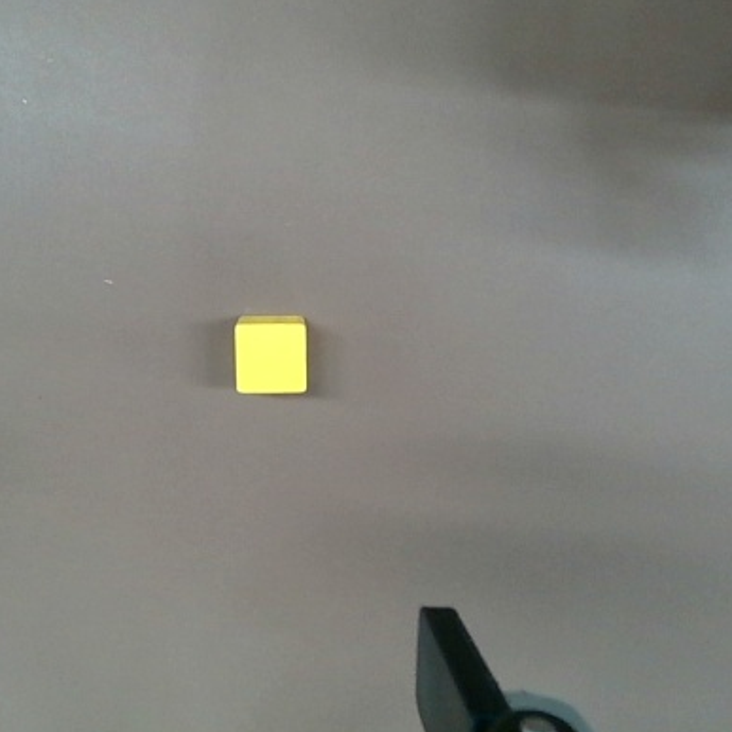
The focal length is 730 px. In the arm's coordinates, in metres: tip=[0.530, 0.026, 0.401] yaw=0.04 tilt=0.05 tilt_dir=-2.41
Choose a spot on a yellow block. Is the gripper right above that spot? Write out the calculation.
Yellow block: at (273, 341)
Going straight down, the gripper lands at: (258, 367)
Offset right in the image ≈ 0.011 m
Offset up in the image ≈ 0.018 m
Image right, in the arm's axes = (cos(yaw), sin(yaw)) = (cos(0.04), sin(0.04)) = (0.999, 0.040)
Image up, in the arm's axes = (-sin(yaw), cos(yaw)) = (-0.040, 0.999)
Move = offset right · image right + offset up · image up = 0.011 · (0.999, 0.040) + 0.018 · (-0.040, 0.999) = (0.010, 0.018) m
New position = tip + move = (0.530, 0.026) + (0.010, 0.018) = (0.540, 0.044) m
Distance to move = √(0.010² + 0.018²) = 0.021 m
Lined up (within 0.02 m)? 0.021 ≥ 0.02, so no
